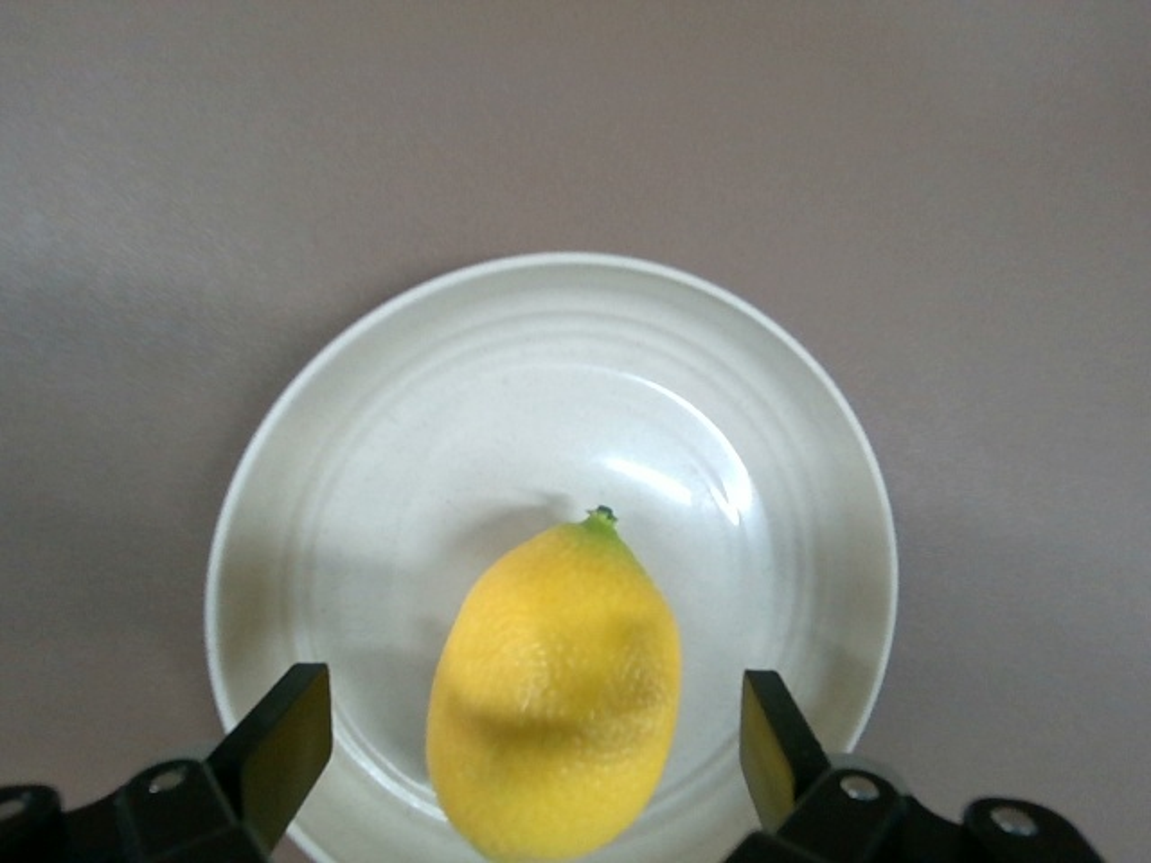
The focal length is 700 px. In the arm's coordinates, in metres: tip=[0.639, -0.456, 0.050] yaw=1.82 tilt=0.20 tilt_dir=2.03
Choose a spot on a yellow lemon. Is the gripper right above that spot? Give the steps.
Yellow lemon: at (556, 693)
Going straight down, the gripper lands at: (537, 702)
Offset right in the picture: about 0.004 m
Offset up in the picture: about 0.005 m
Picture right, in the arm's axes = (cos(yaw), sin(yaw)) = (cos(1.82), sin(1.82)) = (-0.247, 0.969)
Picture up, in the arm's axes = (-sin(yaw), cos(yaw)) = (-0.969, -0.247)
Move = offset right * picture right + offset up * picture up = 0.004 * (-0.247, 0.969) + 0.005 * (-0.969, -0.247) = (-0.006, 0.003) m
Goal = tip + move = (0.639, -0.456) + (-0.006, 0.003) = (0.633, -0.453) m
Length of the move = sqrt((-0.006)^2 + 0.003^2) = 0.007 m
Lined up (within 0.02 m)? 0.007 < 0.02, so yes
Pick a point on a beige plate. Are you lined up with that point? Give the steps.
Beige plate: at (342, 414)
Going straight down, the gripper lands at: (537, 702)
Offset right in the picture: about -0.046 m
Offset up in the picture: about 0.070 m
Picture right, in the arm's axes = (cos(yaw), sin(yaw)) = (cos(1.82), sin(1.82)) = (-0.247, 0.969)
Picture up, in the arm's axes = (-sin(yaw), cos(yaw)) = (-0.969, -0.247)
Move = offset right * picture right + offset up * picture up = -0.046 * (-0.247, 0.969) + 0.070 * (-0.969, -0.247) = (-0.056, -0.062) m
Goal = tip + move = (0.639, -0.456) + (-0.056, -0.062) = (0.583, -0.518) m
Length of the move = sqrt((-0.056)^2 + (-0.062)^2) = 0.084 m
Lined up (within 0.02 m)? 0.084 >= 0.02, so no
